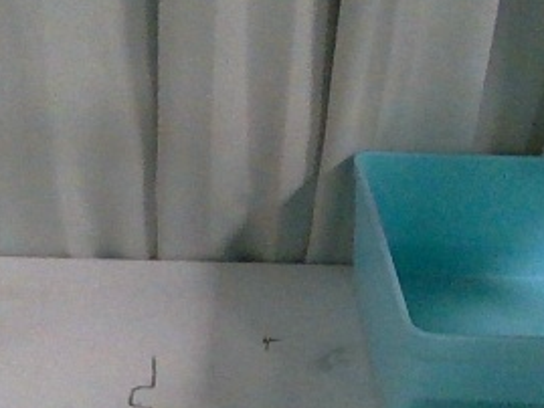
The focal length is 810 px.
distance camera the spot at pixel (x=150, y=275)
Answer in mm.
637 millimeters

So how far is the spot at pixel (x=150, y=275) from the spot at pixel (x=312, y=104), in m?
0.18 meters

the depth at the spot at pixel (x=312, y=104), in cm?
59 centimeters

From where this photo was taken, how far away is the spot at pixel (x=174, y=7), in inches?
22 inches

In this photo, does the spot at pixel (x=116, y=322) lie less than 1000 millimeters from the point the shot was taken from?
Yes

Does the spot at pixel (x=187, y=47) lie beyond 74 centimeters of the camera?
No

